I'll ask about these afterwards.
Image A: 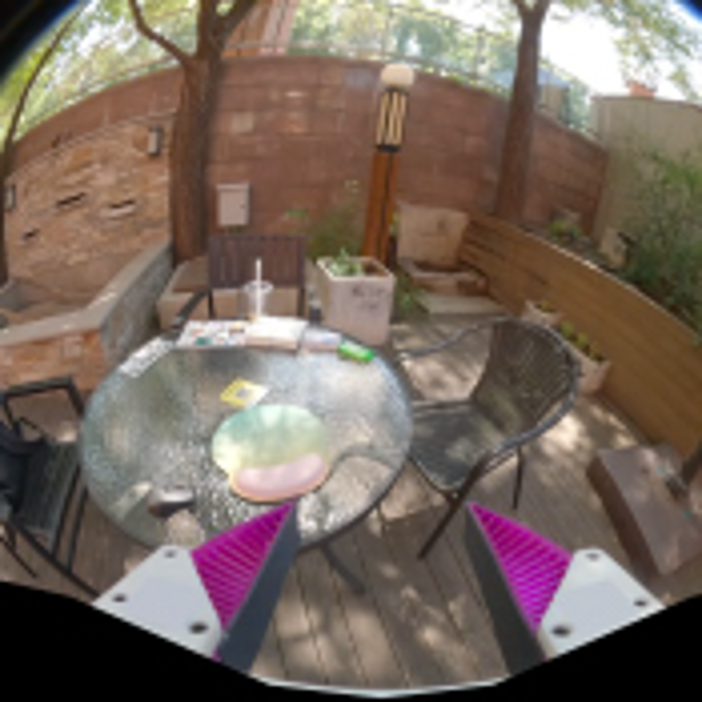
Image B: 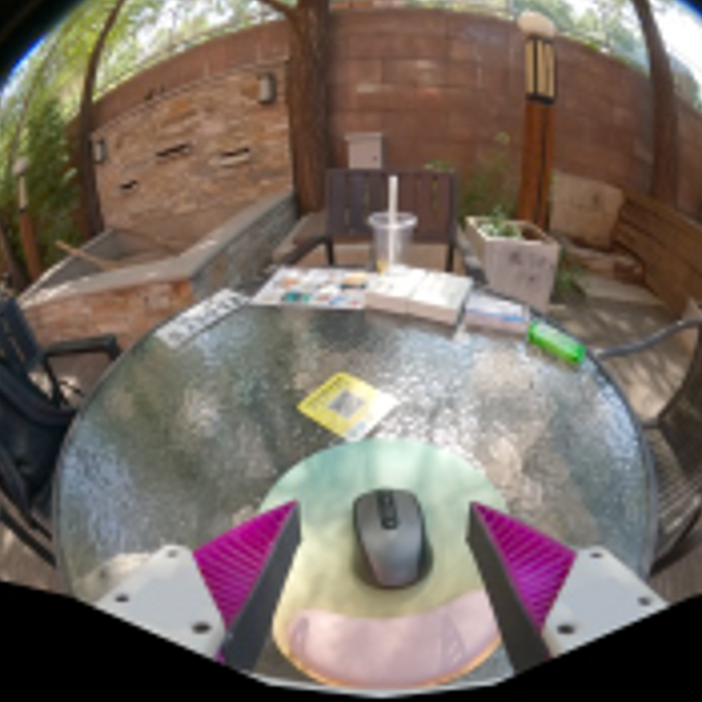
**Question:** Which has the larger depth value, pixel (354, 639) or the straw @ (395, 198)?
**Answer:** The straw @ (395, 198)

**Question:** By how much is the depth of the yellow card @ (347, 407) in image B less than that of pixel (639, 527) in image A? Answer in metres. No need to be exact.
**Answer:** 0.6 m

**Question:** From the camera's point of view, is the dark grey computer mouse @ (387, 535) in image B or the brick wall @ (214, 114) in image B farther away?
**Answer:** The brick wall

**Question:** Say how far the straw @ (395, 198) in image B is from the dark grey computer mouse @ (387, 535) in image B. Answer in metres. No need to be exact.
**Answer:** Approximately 0.6 m

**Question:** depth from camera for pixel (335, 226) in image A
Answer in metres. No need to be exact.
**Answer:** Approximately 3.4 m

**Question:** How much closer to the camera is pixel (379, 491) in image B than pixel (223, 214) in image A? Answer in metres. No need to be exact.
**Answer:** 3.0 m

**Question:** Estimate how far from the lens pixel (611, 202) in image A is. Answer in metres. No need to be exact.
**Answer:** Approximately 3.8 m

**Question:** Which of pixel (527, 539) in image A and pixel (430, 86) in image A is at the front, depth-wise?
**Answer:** Pixel (527, 539) in image A

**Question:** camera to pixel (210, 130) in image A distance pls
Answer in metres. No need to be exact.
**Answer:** Approximately 2.9 m

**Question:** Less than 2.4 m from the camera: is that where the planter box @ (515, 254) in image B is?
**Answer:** Yes

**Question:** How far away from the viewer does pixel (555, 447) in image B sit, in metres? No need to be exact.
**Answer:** Approximately 0.3 m

